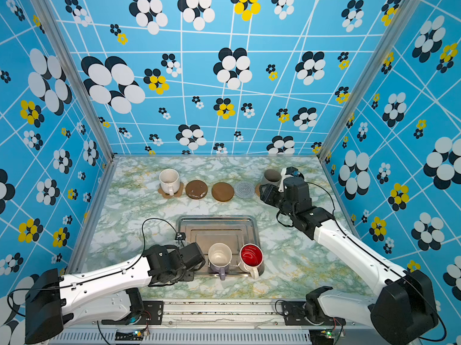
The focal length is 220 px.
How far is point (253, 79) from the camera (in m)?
0.95
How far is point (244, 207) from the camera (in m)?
1.03
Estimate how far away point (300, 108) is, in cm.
104.8
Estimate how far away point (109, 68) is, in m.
0.90
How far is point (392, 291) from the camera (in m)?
0.40
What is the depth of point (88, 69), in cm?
90.4
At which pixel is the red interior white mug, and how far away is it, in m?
(251, 255), 0.860 m
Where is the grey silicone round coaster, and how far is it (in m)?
(244, 189), 1.076 m
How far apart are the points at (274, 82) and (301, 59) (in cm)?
12.5
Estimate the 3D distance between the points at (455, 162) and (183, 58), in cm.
92.1
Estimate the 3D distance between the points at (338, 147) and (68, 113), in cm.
126.1
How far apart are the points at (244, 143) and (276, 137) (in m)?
0.17
